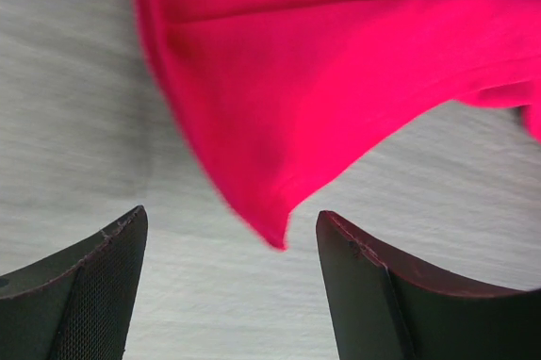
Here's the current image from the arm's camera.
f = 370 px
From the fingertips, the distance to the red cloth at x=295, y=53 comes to 7.1 centimetres.
